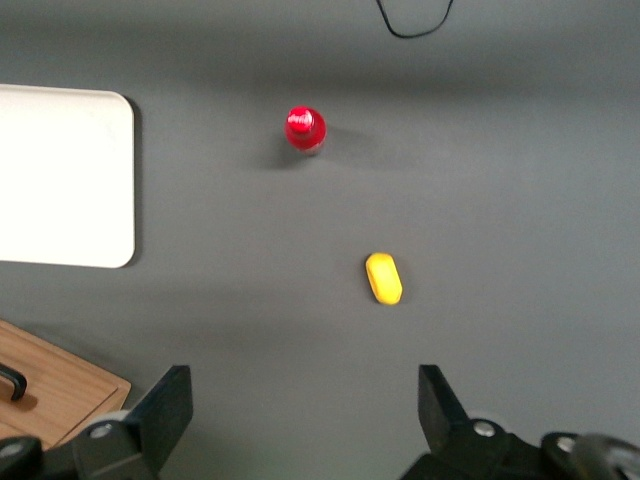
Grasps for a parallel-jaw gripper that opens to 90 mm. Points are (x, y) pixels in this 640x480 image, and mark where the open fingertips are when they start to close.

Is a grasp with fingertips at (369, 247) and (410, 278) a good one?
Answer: No

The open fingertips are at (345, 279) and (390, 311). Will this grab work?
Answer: No

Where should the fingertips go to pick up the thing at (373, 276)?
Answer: [[363, 282], [401, 270]]

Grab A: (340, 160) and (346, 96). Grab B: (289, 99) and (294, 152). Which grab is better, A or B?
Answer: B

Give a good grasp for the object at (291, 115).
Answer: [[279, 100], [325, 150]]

